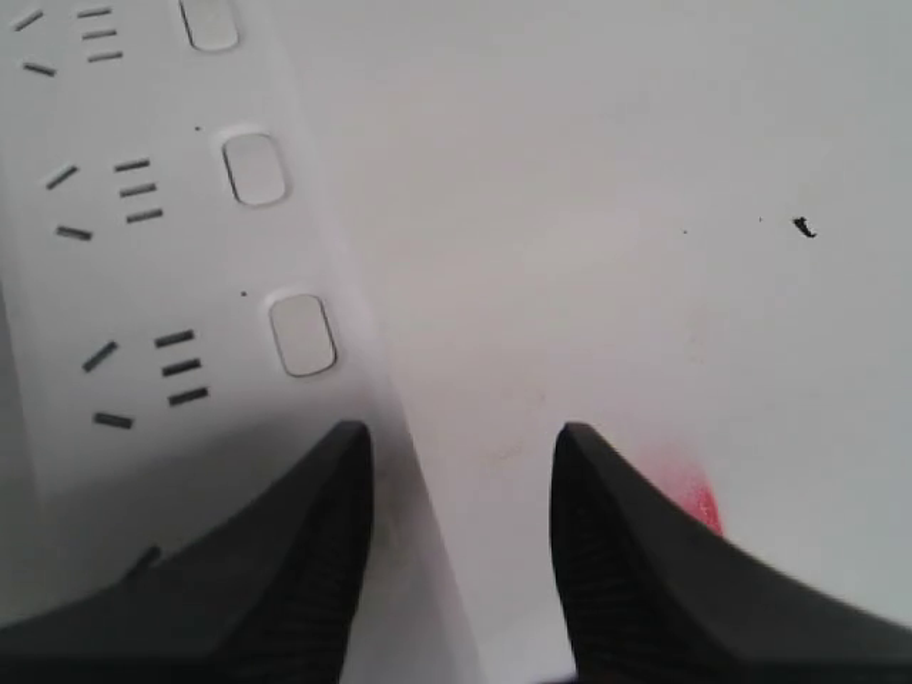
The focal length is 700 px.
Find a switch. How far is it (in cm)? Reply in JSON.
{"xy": [301, 335], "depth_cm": 15.4}
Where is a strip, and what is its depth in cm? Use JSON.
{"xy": [128, 284], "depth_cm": 15.1}
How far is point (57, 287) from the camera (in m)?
0.15
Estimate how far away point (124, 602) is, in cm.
6.6
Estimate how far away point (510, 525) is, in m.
0.18
